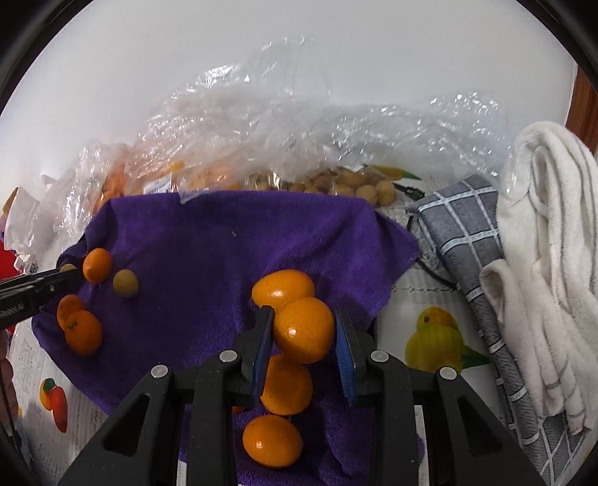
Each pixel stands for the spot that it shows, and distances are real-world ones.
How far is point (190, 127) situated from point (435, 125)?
261mm

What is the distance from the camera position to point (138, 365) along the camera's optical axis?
0.13 m

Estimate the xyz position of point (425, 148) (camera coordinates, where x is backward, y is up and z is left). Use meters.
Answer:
(-0.161, 0.090, -0.104)

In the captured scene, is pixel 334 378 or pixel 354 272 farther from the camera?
pixel 354 272

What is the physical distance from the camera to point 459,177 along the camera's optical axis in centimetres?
19.5

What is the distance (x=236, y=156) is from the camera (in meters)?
0.21

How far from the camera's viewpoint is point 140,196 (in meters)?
0.22

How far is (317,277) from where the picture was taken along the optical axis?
17.1 centimetres

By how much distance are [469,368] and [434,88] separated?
10.83 inches

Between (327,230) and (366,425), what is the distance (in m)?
0.14

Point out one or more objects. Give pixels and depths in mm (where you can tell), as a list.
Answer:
- white towel (549, 239)
- small orange fruit (304, 329): 99 mm
- grey checked cloth (471, 239): 152 mm
- purple cloth (232, 239): 206 mm

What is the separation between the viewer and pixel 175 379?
6.4 cm

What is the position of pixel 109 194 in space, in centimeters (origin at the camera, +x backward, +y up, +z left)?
(-22.9, 8.4, 27.2)

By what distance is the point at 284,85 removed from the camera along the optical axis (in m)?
0.18

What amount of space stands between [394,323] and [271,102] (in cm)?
23.4

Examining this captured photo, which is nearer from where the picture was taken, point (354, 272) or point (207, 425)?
point (207, 425)

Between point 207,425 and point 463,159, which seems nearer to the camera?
point 207,425

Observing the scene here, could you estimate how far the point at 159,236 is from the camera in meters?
0.22
